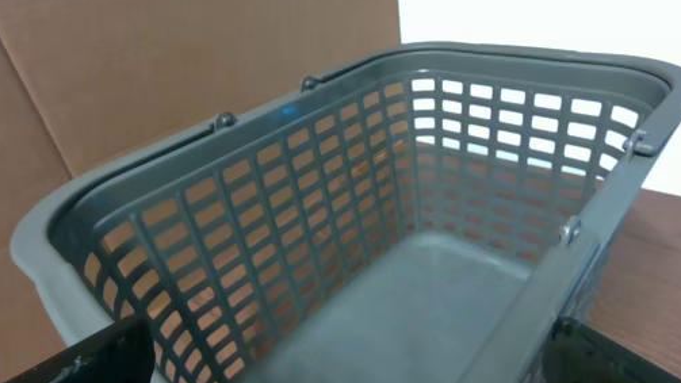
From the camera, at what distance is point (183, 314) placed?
0.378 metres

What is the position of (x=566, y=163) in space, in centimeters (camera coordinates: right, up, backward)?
(22.0, 2.8, -42.3)

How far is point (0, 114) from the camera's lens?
392 millimetres

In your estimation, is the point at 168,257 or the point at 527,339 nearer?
the point at 527,339

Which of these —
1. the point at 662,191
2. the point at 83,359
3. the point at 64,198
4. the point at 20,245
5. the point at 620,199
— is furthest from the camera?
the point at 662,191

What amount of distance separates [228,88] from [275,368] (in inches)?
13.39

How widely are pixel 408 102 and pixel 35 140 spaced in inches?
15.07

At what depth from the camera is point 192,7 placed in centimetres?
50.0

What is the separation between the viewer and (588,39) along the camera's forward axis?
62.2cm

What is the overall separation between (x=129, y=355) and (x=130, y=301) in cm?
27.3

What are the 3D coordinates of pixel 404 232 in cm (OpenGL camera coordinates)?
(8.4, -5.3, -58.3)

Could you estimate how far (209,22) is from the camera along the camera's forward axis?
51.9cm

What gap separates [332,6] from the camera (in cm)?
65.9

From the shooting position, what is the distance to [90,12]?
42.3 cm

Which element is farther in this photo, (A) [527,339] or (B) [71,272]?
(B) [71,272]

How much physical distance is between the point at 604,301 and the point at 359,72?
1.237 feet

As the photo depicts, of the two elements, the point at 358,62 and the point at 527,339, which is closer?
the point at 527,339

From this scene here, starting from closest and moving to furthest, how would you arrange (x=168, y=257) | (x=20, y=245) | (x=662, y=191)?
(x=20, y=245)
(x=168, y=257)
(x=662, y=191)

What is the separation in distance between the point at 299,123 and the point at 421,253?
0.254 metres

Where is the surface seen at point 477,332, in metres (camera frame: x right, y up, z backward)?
(0.140, -0.144, -0.451)

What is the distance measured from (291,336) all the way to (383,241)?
0.539 feet

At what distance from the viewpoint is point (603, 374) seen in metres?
0.074

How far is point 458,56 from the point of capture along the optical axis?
45.8 centimetres
